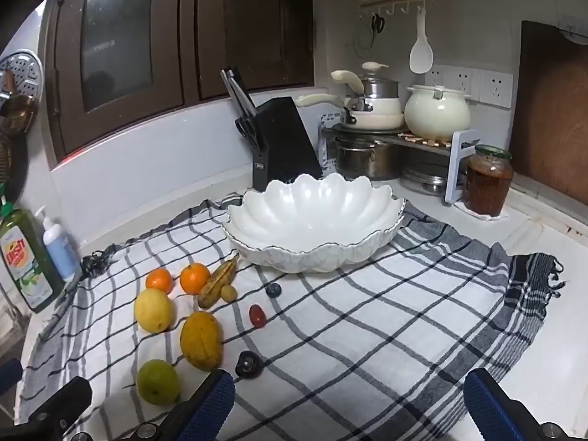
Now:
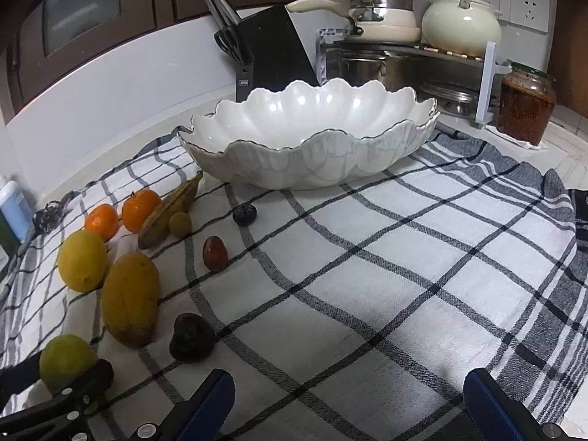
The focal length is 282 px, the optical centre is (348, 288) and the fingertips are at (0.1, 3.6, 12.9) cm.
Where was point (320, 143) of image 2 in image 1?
[322, 250]
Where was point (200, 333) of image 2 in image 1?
[255, 362]
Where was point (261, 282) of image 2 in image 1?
[288, 334]
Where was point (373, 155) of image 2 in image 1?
[357, 253]
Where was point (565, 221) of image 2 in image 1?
[498, 285]
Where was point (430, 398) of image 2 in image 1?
[384, 399]
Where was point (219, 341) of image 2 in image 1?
[265, 367]
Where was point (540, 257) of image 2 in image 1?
[470, 315]
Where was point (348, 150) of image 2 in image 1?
[340, 251]
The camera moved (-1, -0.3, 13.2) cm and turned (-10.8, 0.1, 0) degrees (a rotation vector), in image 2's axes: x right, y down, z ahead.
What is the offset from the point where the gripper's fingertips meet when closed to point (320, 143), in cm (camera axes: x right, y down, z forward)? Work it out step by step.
Same point in image 1: (322, 250)
Lens distortion: too large to triangulate
Estimated depth: about 17.5 cm
Right of the camera: about -2.0 cm
Down from the camera: about -10.0 cm
Offset = (right, down, depth) - fingertips = (-2.0, -10.0, 17.5) - (0.1, 3.6, 12.9) = (-2.1, -13.6, 4.6) cm
Would closing now pinch that exact spot? no
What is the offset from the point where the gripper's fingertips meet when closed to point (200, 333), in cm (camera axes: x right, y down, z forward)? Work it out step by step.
Same point in image 1: (255, 362)
Lens distortion: too large to triangulate
Estimated depth: about 13.9 cm
Right of the camera: about -8.2 cm
Down from the camera: about 2.5 cm
Offset = (right, down, depth) - fingertips = (-8.2, 2.5, 13.9) - (0.1, 3.6, 12.9) = (-8.3, -1.1, 1.0) cm
Would closing now pinch that exact spot? no
